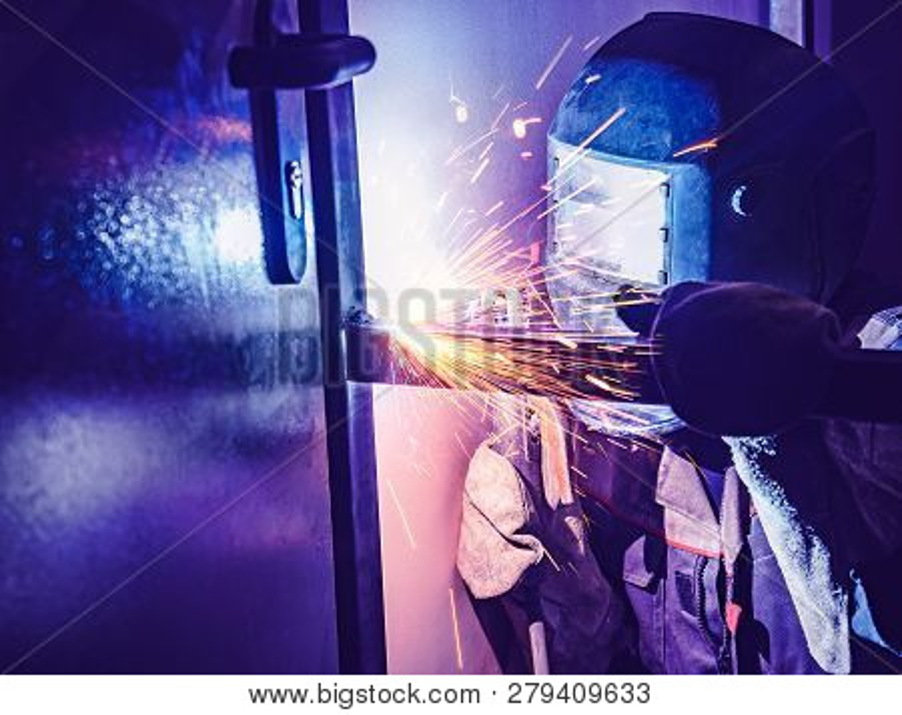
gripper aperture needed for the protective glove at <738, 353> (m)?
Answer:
0.118 meters.
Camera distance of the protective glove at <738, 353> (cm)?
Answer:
77.9 centimeters.
